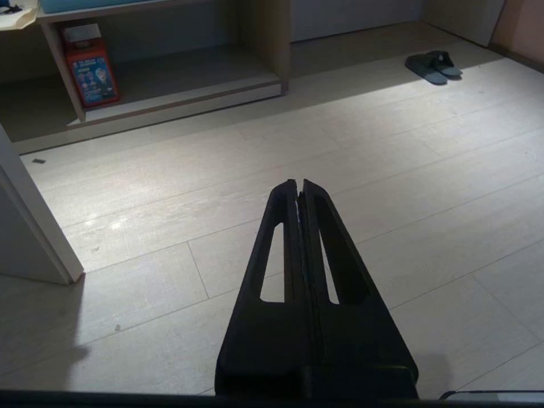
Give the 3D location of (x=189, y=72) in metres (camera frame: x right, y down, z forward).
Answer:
(-0.354, -0.566, 1.582)

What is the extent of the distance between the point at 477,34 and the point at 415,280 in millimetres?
1692

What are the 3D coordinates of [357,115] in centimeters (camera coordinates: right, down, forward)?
(34.2, -35.1, 146.7)

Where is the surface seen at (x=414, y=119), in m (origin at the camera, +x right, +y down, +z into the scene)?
(0.557, -0.332, 1.444)

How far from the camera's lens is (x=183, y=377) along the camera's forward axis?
72.7cm

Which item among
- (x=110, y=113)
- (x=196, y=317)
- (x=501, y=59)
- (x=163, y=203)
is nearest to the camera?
(x=196, y=317)

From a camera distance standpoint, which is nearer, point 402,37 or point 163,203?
point 163,203

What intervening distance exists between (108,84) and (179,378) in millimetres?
1097

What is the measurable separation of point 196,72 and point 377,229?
41.35 inches

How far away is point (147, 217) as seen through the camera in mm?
1054

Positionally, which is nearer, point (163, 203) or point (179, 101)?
point (163, 203)

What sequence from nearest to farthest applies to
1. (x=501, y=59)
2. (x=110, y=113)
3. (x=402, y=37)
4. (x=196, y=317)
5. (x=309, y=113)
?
(x=196, y=317), (x=110, y=113), (x=309, y=113), (x=501, y=59), (x=402, y=37)

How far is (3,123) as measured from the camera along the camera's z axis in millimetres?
1299

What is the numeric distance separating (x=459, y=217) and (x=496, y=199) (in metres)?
0.158

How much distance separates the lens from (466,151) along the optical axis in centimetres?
128.9

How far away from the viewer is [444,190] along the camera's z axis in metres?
1.137

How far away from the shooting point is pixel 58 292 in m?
0.870

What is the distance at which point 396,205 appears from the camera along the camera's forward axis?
1.091 m

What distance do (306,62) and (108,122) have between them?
3.299 ft

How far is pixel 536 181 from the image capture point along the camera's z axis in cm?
116.7

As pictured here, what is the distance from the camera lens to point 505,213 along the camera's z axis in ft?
3.480

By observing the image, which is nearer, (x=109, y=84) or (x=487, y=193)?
(x=487, y=193)

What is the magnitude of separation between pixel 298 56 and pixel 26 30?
119.6 cm
